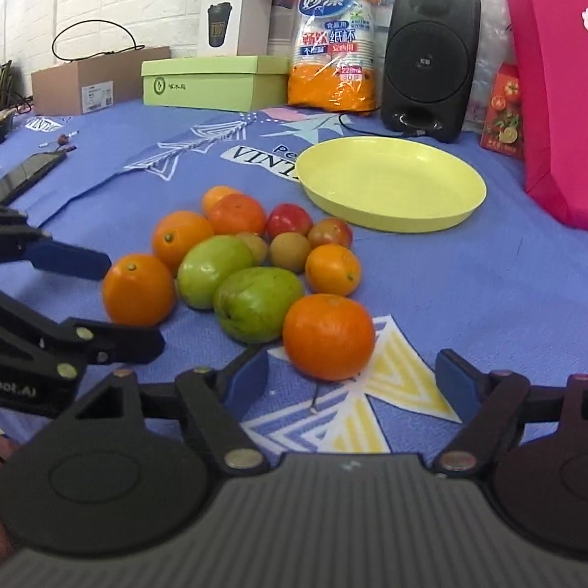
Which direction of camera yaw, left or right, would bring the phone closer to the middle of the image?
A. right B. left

B.

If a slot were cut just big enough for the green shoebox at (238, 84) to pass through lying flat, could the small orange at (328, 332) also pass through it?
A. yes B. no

A.

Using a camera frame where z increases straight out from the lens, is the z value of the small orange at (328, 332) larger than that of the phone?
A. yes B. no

B.

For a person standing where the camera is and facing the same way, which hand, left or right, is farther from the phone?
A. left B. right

B.

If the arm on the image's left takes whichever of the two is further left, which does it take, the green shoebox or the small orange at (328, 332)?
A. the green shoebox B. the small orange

A.

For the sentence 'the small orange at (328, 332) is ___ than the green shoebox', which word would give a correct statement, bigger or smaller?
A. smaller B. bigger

A.

